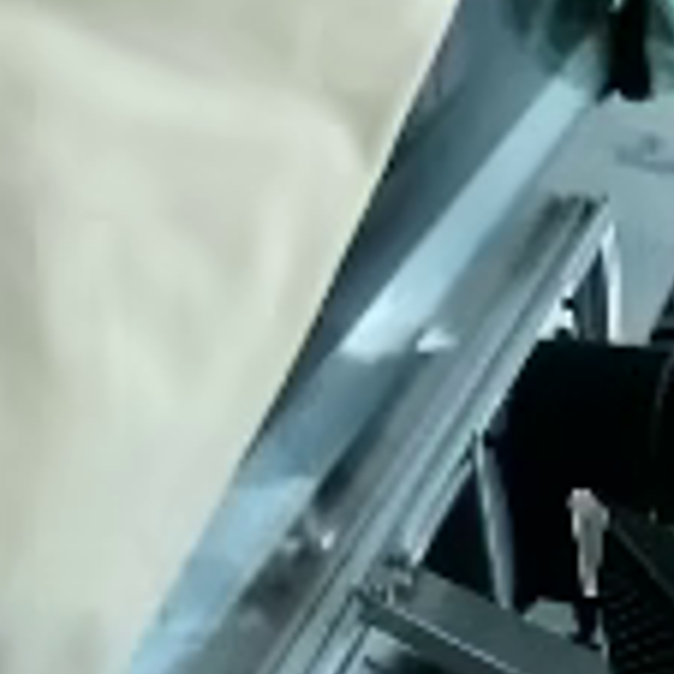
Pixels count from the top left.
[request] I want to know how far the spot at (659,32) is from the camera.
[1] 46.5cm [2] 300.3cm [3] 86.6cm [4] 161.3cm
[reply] 3
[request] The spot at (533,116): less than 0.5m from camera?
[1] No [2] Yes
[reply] 1
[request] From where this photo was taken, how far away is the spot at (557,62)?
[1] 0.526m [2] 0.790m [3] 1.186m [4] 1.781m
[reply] 2
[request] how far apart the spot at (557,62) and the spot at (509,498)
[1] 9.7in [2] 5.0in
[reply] 1
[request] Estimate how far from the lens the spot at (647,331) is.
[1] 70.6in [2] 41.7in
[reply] 2
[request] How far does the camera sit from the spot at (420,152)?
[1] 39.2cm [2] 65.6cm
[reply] 2
